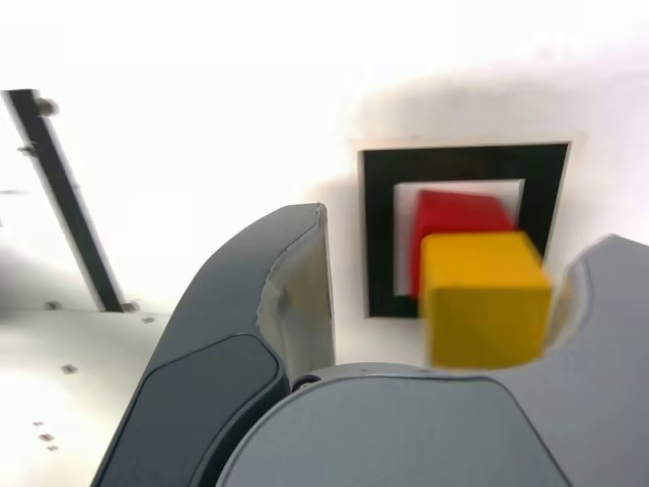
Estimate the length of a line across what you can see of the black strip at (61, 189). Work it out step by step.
True span ≈ 14.8 cm
Edges: (18, 91), (116, 312)
Span in the image = √((116 - 18)² + (312 - 91)²) = 242 px
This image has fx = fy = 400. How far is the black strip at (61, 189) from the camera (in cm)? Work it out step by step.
Distance from the camera = focal length × true span / span in the image = 400 × 14.8 / 242 = 24.5 cm
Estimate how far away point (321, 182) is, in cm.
20.9
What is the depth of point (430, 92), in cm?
18.0
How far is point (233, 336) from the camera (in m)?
0.07
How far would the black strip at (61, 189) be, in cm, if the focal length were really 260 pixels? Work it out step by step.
Distance from the camera = focal length × true span / span in the image = 260 × 14.8 / 242 = 15.9 cm
